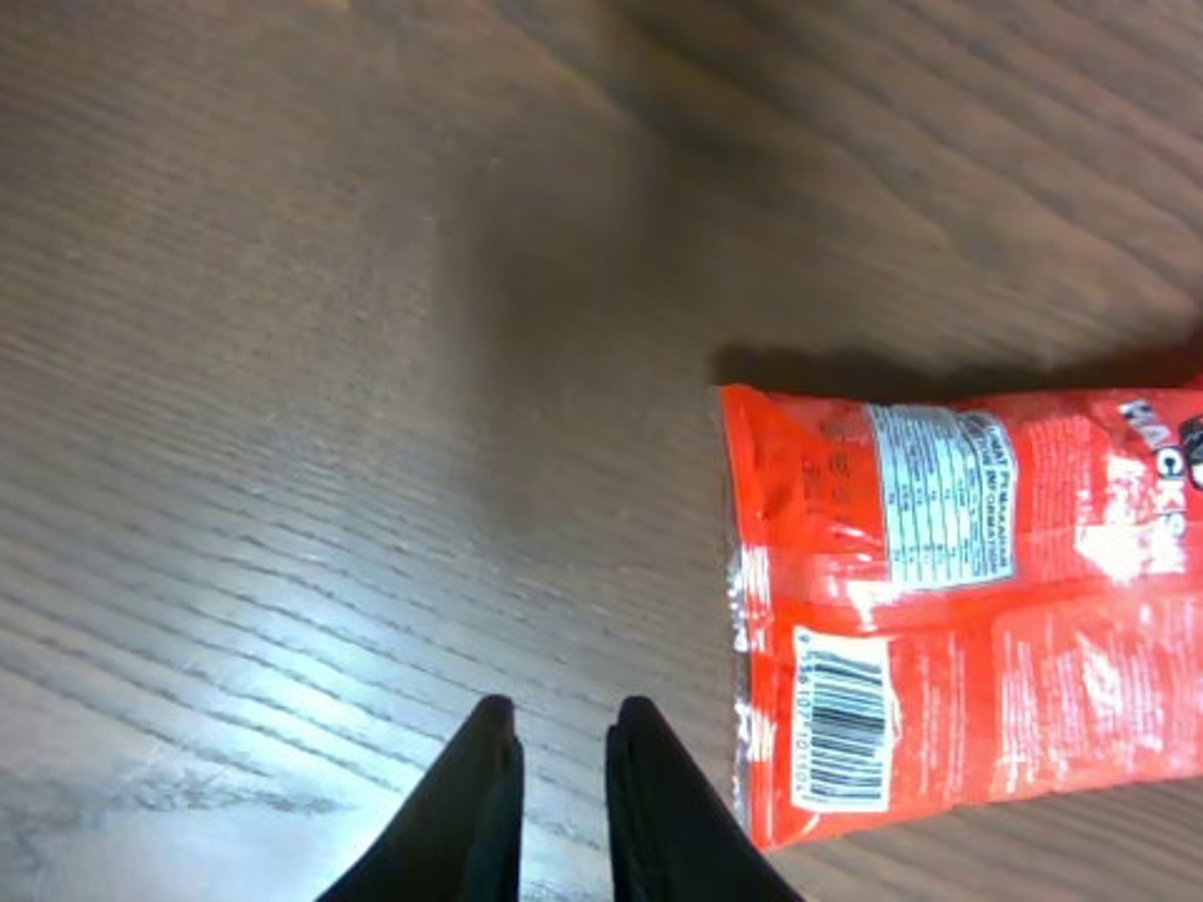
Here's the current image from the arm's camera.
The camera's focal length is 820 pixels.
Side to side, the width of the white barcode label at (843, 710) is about 2.1 centimeters.
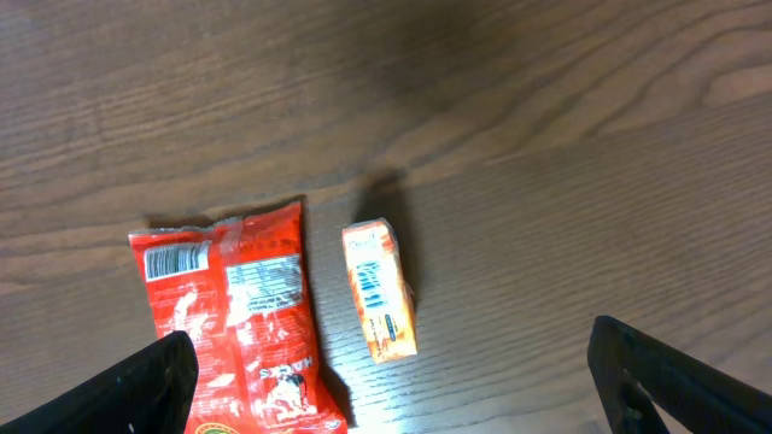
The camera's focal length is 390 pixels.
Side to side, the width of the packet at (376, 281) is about 2.8 centimeters.
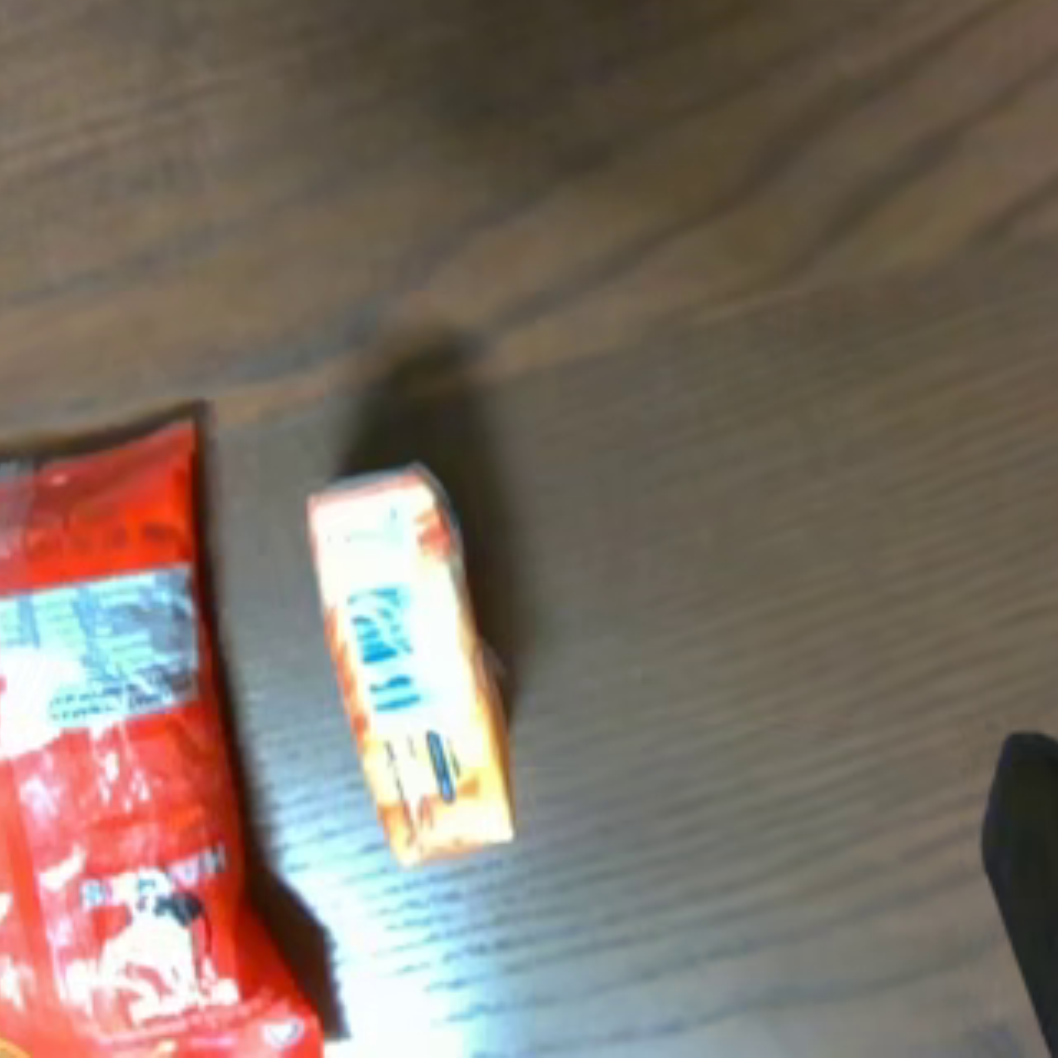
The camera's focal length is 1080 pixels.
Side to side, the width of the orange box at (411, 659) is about 2.8 centimeters.
